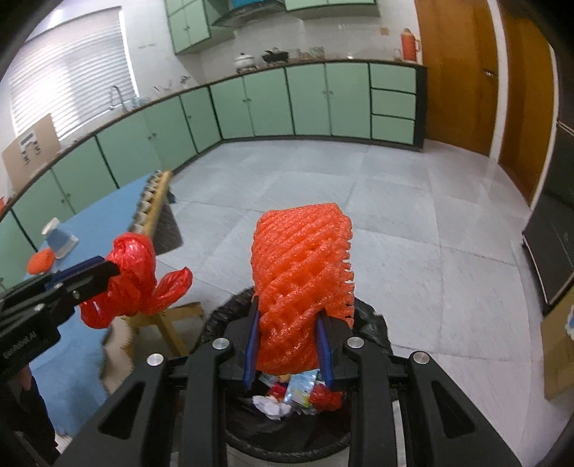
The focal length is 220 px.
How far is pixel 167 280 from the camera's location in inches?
5.76

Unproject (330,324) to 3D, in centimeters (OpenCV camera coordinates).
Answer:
(1.9, 3.4, 9.1)

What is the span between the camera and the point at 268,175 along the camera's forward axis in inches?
57.76

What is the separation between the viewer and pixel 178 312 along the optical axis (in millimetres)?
549

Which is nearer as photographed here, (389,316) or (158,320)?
(158,320)

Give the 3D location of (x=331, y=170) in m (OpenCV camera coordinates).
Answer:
(0.296, -0.508, 1.411)

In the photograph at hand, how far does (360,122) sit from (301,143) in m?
0.58

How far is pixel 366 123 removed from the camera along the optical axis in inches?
62.05

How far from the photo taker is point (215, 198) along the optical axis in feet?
4.46

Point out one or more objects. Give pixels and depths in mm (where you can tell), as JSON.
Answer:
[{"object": "orange foam fruit net", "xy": [301, 273]}, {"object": "black bag", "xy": [233, 309], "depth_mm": 405}, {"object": "upturned paper cup", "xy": [59, 237]}]

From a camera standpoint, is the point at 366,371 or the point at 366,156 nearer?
the point at 366,371

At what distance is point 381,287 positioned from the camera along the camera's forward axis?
0.73 metres

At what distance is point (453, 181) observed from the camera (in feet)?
3.84

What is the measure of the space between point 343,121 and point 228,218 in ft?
4.34

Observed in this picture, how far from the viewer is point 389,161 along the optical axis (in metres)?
1.44

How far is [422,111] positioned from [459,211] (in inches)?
36.87

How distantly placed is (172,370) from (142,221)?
0.32 meters
